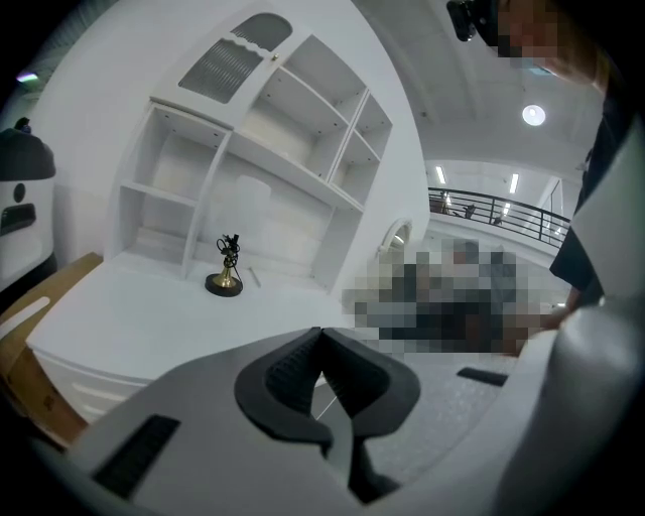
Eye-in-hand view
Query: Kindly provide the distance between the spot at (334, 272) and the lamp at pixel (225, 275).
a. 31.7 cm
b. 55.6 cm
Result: b. 55.6 cm
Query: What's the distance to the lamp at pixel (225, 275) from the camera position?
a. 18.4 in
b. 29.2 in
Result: a. 18.4 in
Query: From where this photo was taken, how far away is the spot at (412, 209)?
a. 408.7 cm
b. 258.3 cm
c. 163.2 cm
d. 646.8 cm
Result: c. 163.2 cm
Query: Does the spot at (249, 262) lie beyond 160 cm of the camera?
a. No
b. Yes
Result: a. No
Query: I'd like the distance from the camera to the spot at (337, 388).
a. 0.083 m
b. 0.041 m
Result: a. 0.083 m
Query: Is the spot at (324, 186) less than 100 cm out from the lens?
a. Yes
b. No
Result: a. Yes
